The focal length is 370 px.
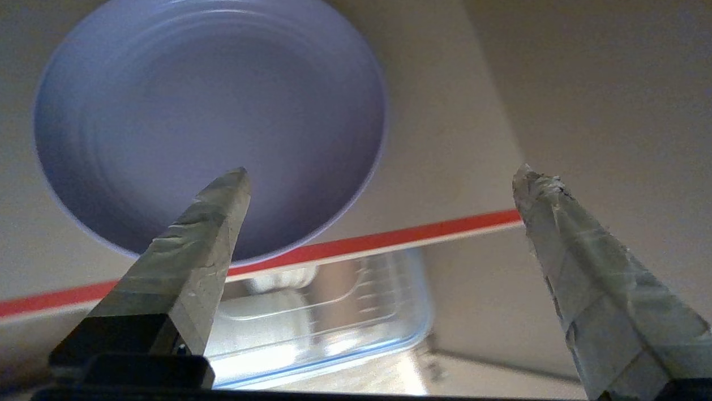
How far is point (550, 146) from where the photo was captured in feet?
0.72

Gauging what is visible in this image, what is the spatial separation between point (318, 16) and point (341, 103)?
0.07m

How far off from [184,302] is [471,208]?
193mm

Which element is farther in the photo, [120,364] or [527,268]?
[527,268]

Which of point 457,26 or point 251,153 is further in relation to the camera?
point 457,26

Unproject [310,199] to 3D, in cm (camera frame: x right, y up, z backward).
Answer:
(-2.6, 0.1, -21.2)

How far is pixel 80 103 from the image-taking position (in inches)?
8.69

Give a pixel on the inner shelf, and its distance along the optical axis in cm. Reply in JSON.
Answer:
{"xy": [445, 160], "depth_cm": 24.4}

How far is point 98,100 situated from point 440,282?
365 mm

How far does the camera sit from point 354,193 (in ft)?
0.67

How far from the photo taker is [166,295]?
0.07 meters

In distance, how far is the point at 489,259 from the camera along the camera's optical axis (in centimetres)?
30.9

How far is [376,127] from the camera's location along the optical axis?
0.731 feet

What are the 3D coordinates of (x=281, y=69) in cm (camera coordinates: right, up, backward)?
(-5.2, 9.1, -25.4)

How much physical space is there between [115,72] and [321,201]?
16.3cm

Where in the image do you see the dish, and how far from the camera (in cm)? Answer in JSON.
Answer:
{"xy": [209, 119], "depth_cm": 23.7}

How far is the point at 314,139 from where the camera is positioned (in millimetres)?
231

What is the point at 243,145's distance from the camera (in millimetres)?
232

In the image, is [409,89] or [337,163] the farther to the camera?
[409,89]
